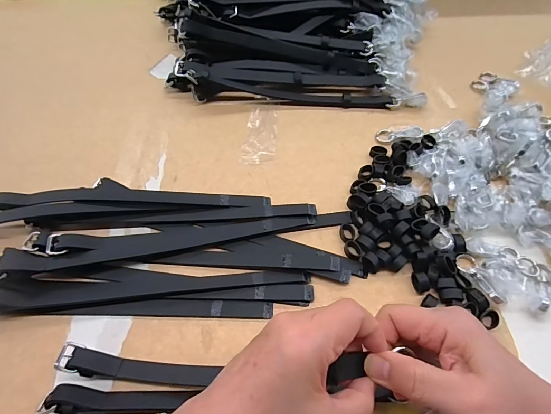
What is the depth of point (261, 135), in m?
0.413
